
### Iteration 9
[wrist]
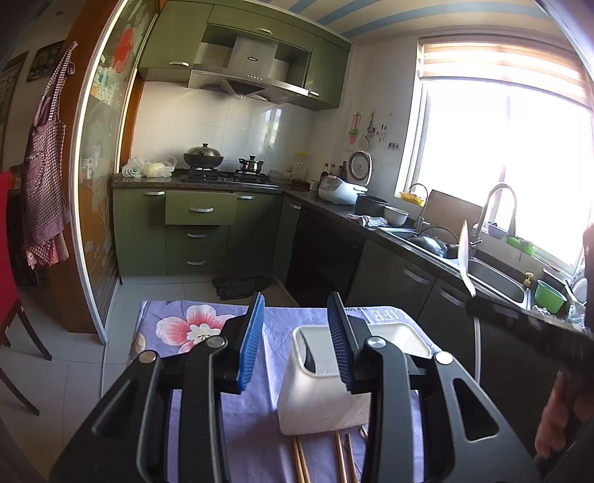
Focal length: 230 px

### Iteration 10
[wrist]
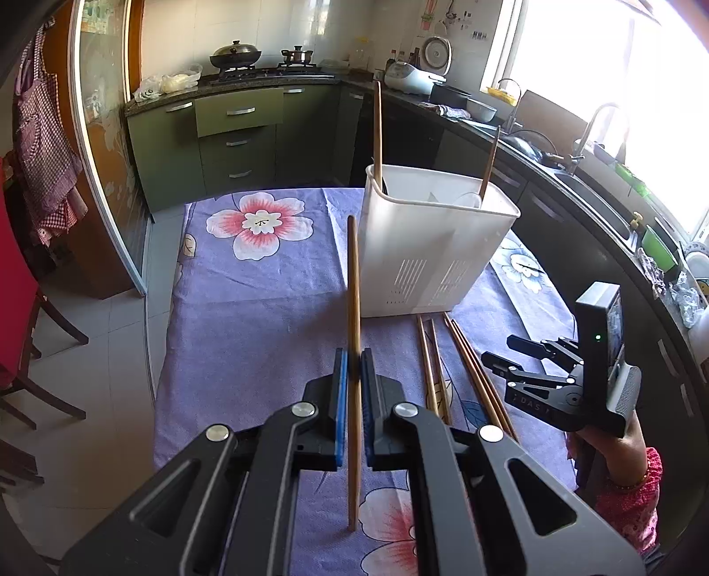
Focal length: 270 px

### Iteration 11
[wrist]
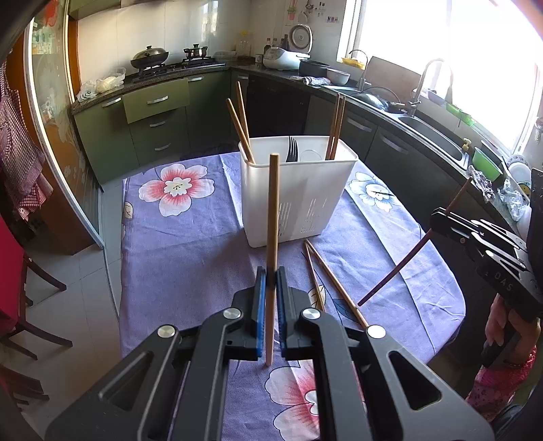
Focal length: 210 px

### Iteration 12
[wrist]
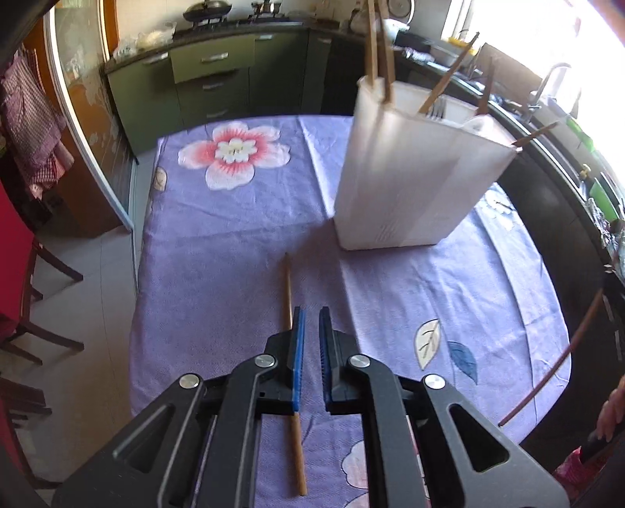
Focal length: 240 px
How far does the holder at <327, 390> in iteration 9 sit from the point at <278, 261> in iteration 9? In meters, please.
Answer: 1.66 m
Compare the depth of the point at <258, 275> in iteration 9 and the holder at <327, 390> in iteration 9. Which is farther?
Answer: the point at <258, 275> in iteration 9
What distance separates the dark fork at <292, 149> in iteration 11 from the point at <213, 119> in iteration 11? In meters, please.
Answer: 1.60 m
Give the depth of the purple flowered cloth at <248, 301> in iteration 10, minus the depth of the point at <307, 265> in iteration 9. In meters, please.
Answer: -1.17 m
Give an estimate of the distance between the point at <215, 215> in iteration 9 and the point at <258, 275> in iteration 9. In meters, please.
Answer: 0.71 m
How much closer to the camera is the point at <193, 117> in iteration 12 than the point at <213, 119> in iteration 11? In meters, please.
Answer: 0.32 m
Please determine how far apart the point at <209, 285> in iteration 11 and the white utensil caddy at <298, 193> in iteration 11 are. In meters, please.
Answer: 0.18 m
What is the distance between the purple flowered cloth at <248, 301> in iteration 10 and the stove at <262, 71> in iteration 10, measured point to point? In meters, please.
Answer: 1.77 m
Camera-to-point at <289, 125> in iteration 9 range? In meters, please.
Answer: 2.09 m
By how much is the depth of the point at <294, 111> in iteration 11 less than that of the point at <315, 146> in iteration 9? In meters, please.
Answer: 1.09 m
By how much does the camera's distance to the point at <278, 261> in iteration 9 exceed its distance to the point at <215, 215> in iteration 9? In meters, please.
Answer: 0.39 m
